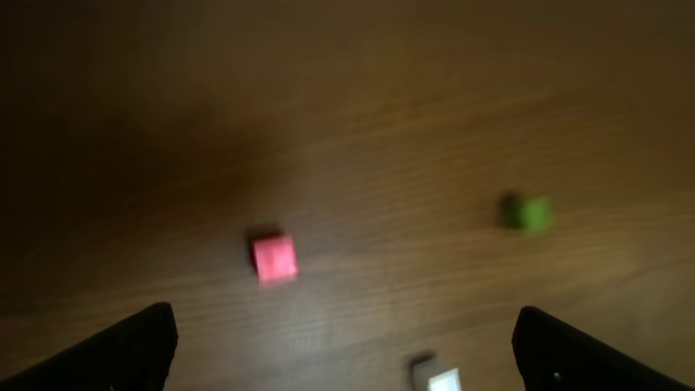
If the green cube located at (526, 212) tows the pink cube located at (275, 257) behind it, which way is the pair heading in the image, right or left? Right.
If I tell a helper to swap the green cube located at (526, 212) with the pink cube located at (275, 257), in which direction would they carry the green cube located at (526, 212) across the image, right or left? Left.
